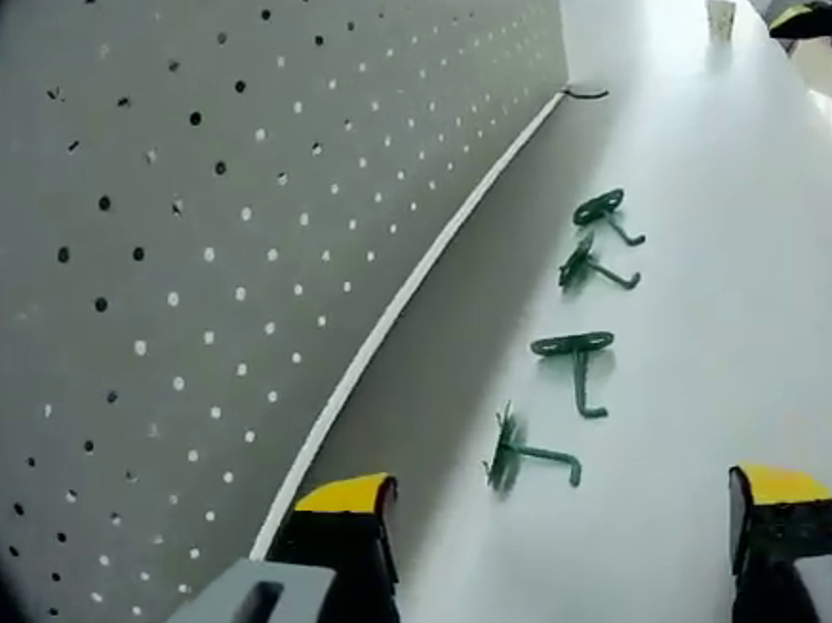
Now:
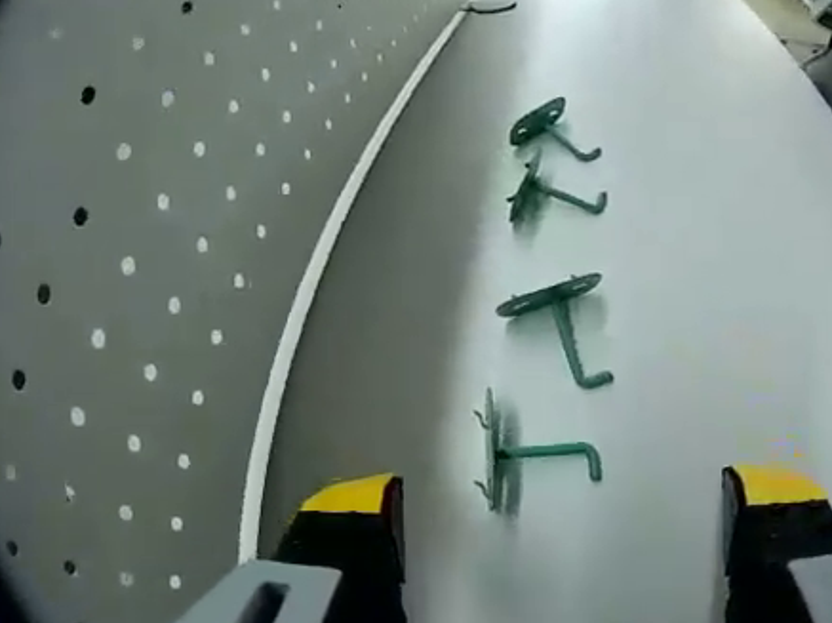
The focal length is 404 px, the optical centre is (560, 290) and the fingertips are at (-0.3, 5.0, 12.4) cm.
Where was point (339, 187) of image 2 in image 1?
[417, 258]
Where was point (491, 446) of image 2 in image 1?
[500, 439]
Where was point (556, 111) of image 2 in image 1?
[615, 200]
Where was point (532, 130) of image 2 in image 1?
[592, 214]
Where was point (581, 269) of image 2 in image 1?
[605, 330]
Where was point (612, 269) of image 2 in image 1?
[627, 331]
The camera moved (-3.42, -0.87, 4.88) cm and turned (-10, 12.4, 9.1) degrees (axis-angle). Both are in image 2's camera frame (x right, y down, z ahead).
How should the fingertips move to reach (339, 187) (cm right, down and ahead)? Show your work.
Same point in image 1: (417, 258)
Lens distortion: too large to triangulate
Depth by eye ≈ 20.3 cm
Right of the camera ≈ -12.8 cm
Down from the camera ≈ -6.0 cm
From the fingertips = (right, down, depth) − fingertips = (-12.8, -6.0, 20.3) − (-0.3, 5.0, 12.4) = (-12.5, -11.0, 7.9) cm
Between the fingers? no
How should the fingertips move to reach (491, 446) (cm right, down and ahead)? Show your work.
Same point in image 1: (500, 439)
Lens distortion: small
Corrected for the turn = (500, 439) rotated by (10, -12.4, -9.1) degrees = (431, 383)
Parallax in y = 383 − 446 = -63 px
Pixels from centre = 383 − 290 = 93 px
Depth = (focal length × move down − pixels from centre × move ahead) / parallax = (404 × (-0.87) − 93 × 4.88) / (-63) = (-351.48 − 453.84) / (-63) = -805.32 / (-63) = 12.8 cm
Right of the camera ≈ -2.3 cm
Down from the camera ≈ 5.2 cm
From the fingertips = (right, down, depth) − fingertips = (-2.3, 5.2, 12.8) − (-0.3, 5.0, 12.4) = (-2.0, 0.2, 0.4) cm
Between the fingers? maybe
